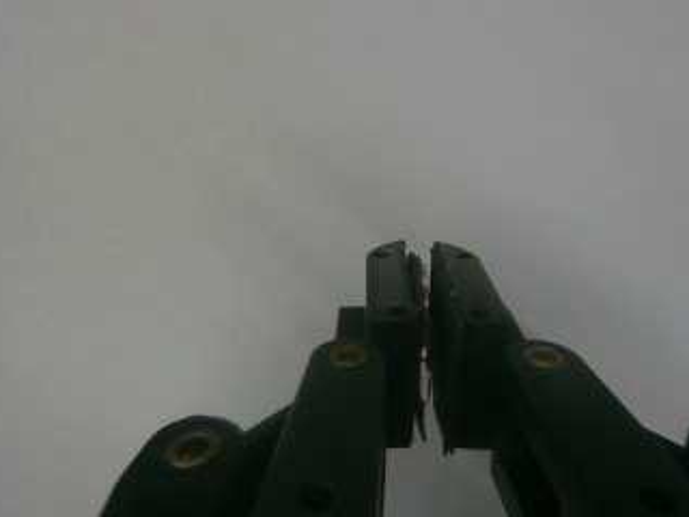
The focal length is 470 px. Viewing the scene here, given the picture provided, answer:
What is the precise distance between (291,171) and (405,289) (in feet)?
0.300

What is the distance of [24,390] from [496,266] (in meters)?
0.143

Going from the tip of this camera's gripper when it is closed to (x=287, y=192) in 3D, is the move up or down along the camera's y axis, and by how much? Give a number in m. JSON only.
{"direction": "up", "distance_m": 0.031}

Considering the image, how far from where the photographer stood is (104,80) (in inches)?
7.47

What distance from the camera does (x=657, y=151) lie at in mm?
160

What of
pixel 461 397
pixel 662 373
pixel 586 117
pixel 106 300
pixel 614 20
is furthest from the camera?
pixel 614 20

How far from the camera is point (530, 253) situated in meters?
0.146

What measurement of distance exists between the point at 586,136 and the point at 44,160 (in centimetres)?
19.6

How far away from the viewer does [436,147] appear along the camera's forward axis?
166 mm

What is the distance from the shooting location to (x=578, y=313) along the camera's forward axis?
0.136 meters

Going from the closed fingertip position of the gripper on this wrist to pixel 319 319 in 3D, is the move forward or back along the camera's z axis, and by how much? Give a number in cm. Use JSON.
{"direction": "forward", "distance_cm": 2.9}

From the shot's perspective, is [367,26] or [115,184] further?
[367,26]

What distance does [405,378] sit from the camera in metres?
0.079

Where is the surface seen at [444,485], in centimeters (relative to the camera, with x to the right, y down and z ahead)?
(2.6, 5.8, 11.8)

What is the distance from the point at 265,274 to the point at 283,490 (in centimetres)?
10.3

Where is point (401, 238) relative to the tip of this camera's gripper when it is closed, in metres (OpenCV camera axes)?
(0.003, -0.015, 0.040)

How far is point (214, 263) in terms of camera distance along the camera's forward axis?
15.1cm

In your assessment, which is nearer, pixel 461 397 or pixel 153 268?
pixel 461 397

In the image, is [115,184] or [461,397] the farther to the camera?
[115,184]

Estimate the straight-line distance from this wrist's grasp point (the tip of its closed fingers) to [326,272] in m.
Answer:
0.042

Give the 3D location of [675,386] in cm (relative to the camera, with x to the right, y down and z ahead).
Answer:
(9.3, 3.6, 12.5)

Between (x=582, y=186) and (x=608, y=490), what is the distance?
132 millimetres

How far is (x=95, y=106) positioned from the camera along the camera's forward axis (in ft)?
0.603

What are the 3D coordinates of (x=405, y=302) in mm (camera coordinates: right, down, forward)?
(11, 8, 83)

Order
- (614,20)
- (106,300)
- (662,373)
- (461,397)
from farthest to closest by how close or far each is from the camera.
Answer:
(614,20) → (106,300) → (662,373) → (461,397)

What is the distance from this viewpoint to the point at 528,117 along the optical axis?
0.170 meters

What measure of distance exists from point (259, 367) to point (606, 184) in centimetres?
12.9
